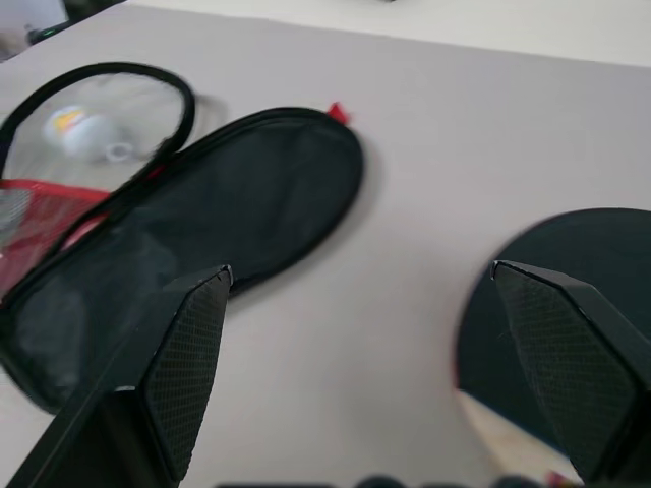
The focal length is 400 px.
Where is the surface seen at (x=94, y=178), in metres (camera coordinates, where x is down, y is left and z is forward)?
(-0.055, 0.189, 0.334)

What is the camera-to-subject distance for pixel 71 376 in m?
0.22

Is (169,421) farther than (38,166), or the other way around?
(38,166)

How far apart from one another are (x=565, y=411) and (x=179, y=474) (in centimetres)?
7.1

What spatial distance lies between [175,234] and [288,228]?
3.09 inches

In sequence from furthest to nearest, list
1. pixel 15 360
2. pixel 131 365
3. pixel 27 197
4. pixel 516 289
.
pixel 27 197, pixel 15 360, pixel 516 289, pixel 131 365

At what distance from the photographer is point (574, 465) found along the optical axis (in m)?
0.07

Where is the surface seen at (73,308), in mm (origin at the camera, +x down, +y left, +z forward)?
(40, 152, 247)

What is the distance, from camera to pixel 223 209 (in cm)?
27.3

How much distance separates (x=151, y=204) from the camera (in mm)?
290

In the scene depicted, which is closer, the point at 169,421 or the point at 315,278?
the point at 169,421

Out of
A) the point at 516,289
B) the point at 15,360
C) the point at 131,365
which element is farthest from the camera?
the point at 15,360

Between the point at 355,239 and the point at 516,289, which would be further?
the point at 355,239

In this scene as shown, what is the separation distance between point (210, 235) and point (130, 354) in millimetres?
204

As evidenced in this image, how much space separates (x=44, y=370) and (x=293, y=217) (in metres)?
0.17

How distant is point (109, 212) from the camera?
11.49 inches

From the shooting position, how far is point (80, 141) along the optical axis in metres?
0.36

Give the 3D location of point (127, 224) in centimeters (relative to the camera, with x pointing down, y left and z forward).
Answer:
(-1.4, 13.6, 28.3)

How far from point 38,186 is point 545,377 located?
1.231ft

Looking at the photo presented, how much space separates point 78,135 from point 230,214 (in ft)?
0.66

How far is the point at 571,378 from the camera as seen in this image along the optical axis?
7.3 cm

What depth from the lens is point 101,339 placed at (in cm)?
23.0

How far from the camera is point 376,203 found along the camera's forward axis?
0.26 m
